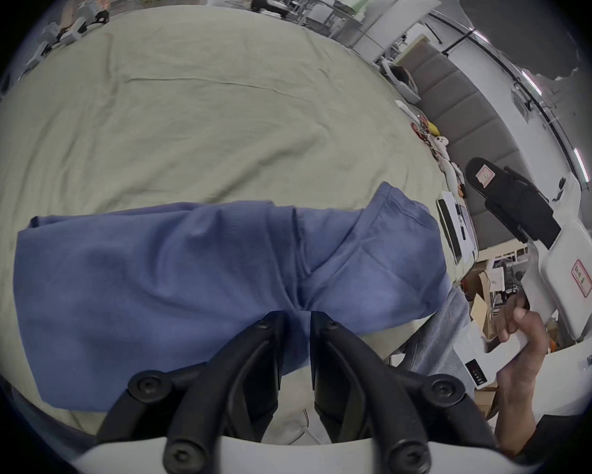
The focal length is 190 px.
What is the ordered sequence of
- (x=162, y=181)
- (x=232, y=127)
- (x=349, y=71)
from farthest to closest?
1. (x=349, y=71)
2. (x=232, y=127)
3. (x=162, y=181)

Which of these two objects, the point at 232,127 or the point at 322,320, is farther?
the point at 232,127

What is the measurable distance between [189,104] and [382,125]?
0.388m

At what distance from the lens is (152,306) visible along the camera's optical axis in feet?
0.315

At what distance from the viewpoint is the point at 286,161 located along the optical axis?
0.604 feet

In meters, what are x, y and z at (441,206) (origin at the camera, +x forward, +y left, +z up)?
(0.361, -0.349, 0.073)

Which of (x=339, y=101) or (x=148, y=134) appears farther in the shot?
(x=339, y=101)

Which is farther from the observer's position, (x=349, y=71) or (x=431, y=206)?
(x=349, y=71)

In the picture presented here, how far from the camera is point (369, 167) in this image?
25.8 centimetres

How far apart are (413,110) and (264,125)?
0.804m

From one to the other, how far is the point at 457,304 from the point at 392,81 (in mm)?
919

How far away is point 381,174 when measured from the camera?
26.8 centimetres

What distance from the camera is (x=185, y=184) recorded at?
0.130 m

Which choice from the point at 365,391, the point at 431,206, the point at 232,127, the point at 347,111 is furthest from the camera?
the point at 431,206

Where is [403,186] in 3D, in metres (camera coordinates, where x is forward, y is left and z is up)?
(0.297, -0.193, 0.091)

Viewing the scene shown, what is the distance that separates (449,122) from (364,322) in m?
0.968

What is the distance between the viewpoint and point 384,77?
0.610m

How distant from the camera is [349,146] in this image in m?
0.250

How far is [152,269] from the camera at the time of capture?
10.1 centimetres

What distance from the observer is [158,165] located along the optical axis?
12.3 cm

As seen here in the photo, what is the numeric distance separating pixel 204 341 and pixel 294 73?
406 millimetres

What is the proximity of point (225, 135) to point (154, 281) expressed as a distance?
0.475 ft

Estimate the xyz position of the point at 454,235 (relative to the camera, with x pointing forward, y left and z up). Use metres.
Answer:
(0.370, -0.405, 0.002)
